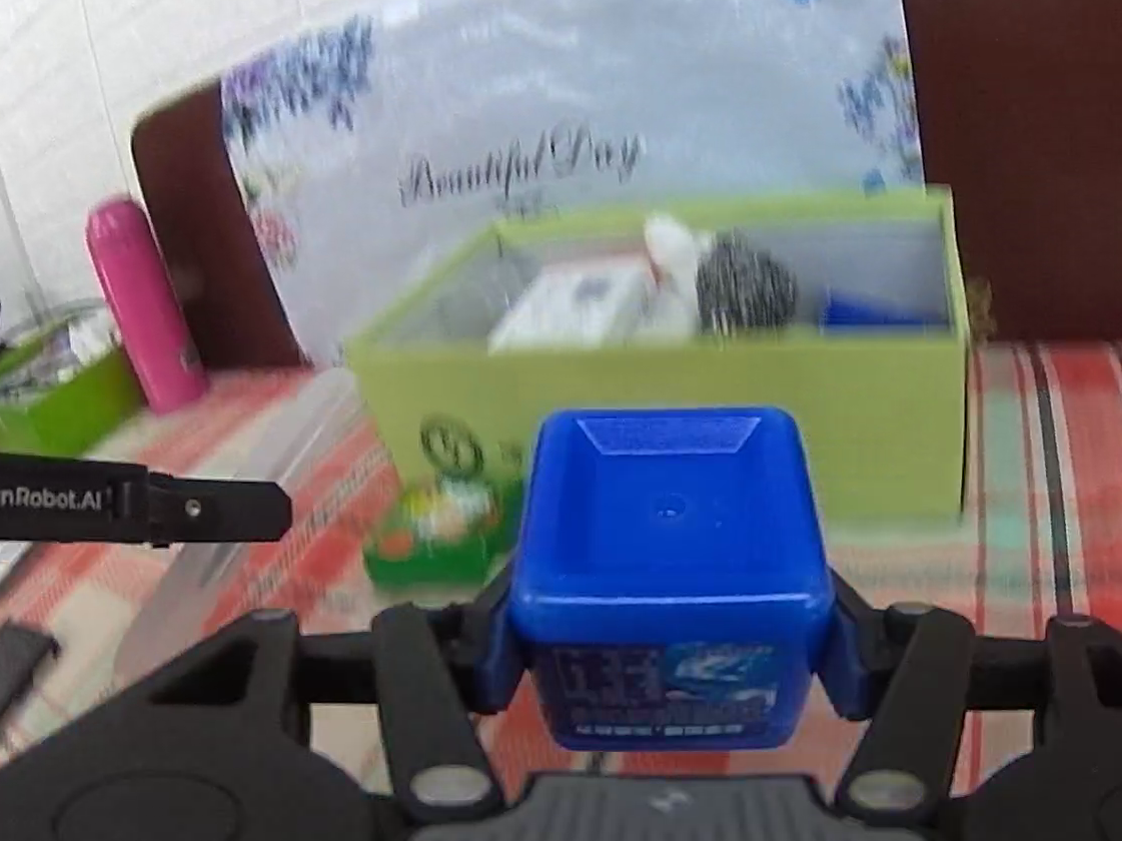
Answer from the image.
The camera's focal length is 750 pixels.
A grasp on the blue box seen at [668, 585] requires a jaw opening of about 4.8 cm.
Seen from the camera, the green box seen at [874, 399] lies at a depth of 25.9 cm.
The estimated depth of the blue box seen at [668, 585] from the camera is 10.7 cm.
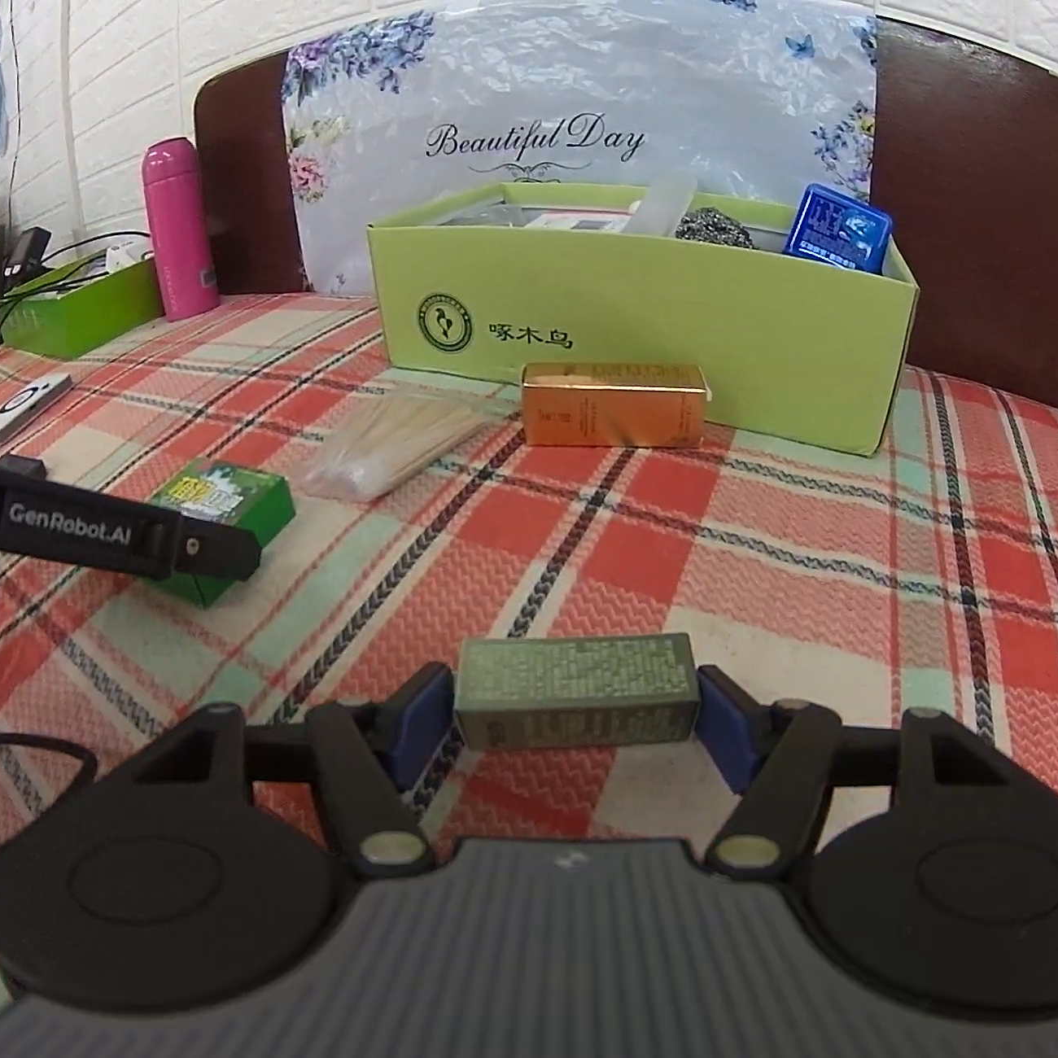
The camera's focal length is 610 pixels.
A grasp on the brown box seen at [632, 405] requires a jaw opening of about 3.6 cm.
Seen from the camera, the brown box seen at [632, 405] lies at a depth of 25.5 cm.
The estimated depth of the green box seen at [800, 347] from the camera is 24.1 cm.
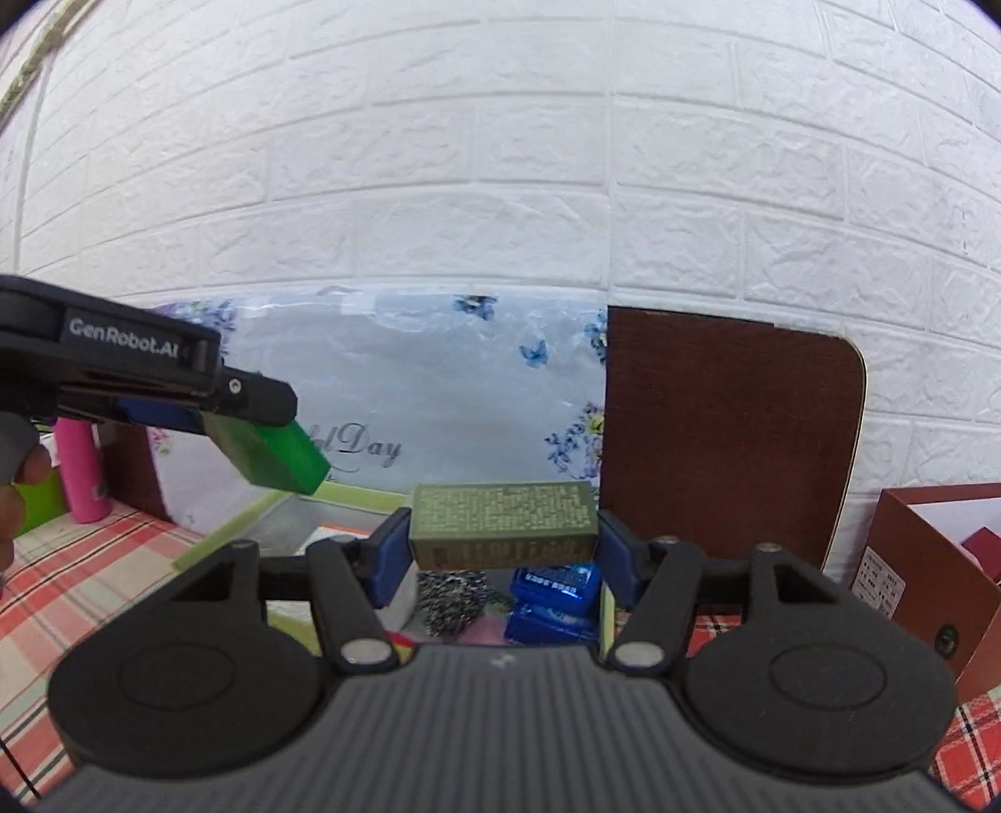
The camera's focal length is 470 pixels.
A grasp on the green box seen at [485, 526] requires a jaw opening of about 2.5 cm.
Seen from the camera, the blue box seen at [571, 588] lies at a depth of 27.1 cm.
The estimated depth of the green box seen at [485, 526] from the camera is 12.5 cm.
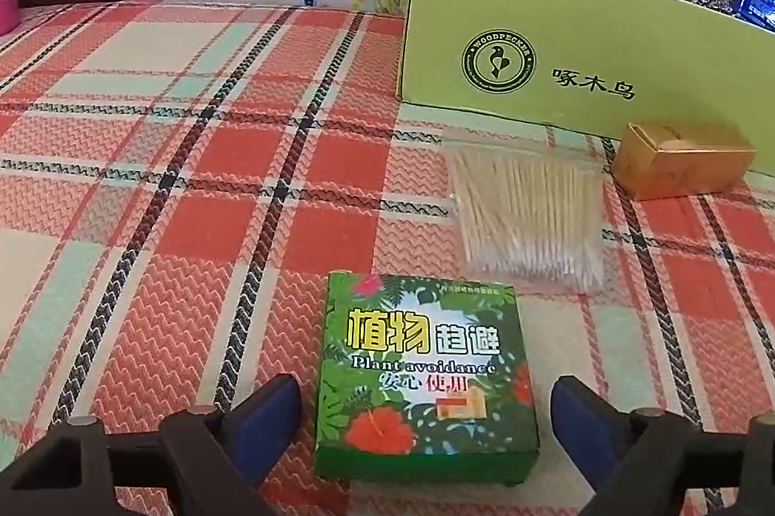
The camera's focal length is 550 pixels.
A grasp on the green packet seen at [423, 377] requires a jaw opening of about 5.6 cm.
Seen from the camera, the green packet seen at [423, 377] lies at a depth of 14.2 cm.
The estimated depth of the light green box seen at [501, 35] from the camera is 24.4 cm.
